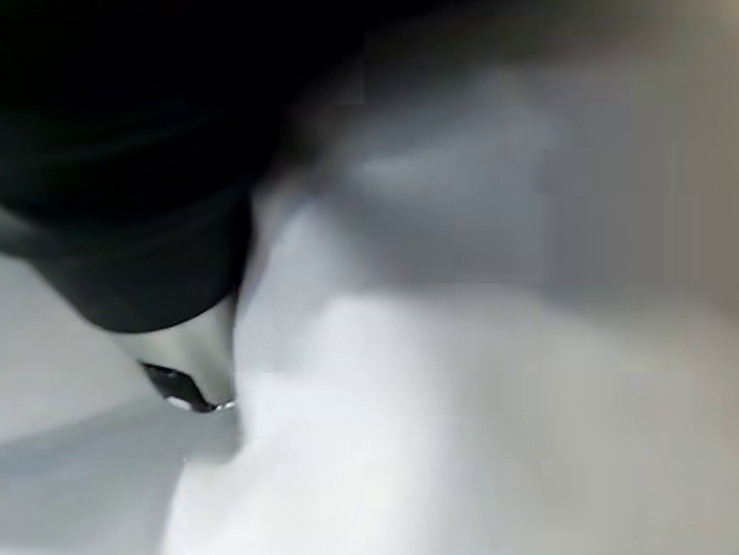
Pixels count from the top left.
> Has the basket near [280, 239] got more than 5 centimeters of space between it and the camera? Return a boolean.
Not in frame.
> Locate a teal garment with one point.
Not in view.
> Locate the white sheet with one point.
[504, 416]
